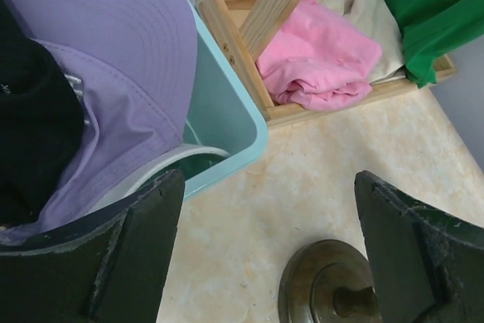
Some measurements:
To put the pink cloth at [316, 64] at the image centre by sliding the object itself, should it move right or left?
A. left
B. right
A

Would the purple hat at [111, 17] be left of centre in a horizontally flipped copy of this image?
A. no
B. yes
A

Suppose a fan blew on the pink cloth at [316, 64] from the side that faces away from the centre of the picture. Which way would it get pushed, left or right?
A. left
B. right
A

